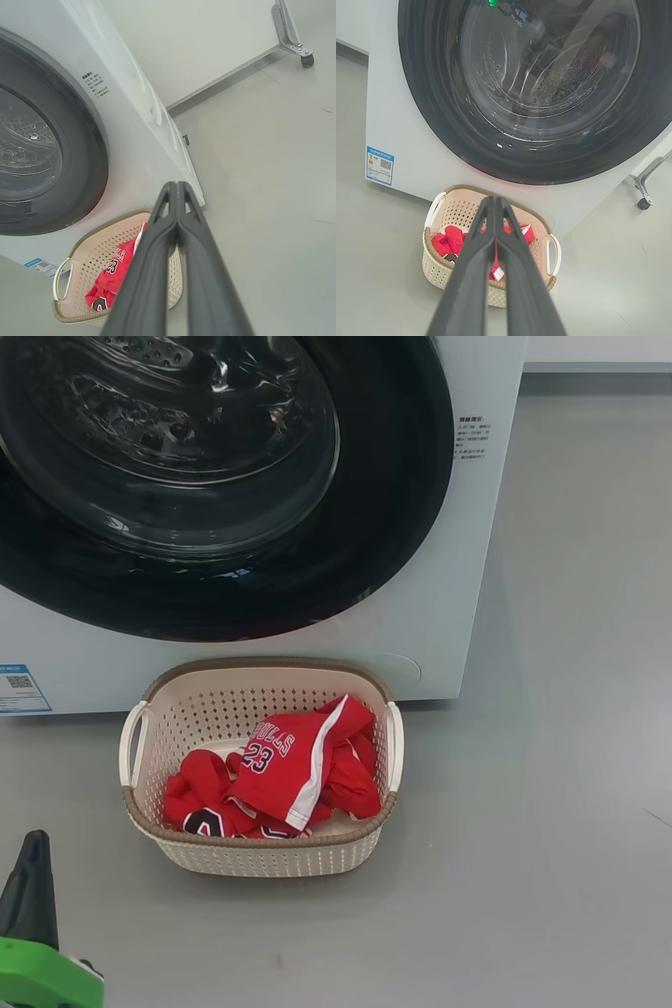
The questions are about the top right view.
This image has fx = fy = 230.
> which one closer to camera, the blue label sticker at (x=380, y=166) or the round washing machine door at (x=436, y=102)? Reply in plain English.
Comparing the blue label sticker at (x=380, y=166) with the round washing machine door at (x=436, y=102), the nearer to the camera is the round washing machine door.
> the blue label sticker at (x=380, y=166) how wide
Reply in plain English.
The width across the blue label sticker at (x=380, y=166) works out to 69 mm.
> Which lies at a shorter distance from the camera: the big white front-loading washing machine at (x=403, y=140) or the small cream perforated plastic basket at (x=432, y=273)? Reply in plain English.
Of the small cream perforated plastic basket at (x=432, y=273) and the big white front-loading washing machine at (x=403, y=140), the one nearer the lens is the small cream perforated plastic basket.
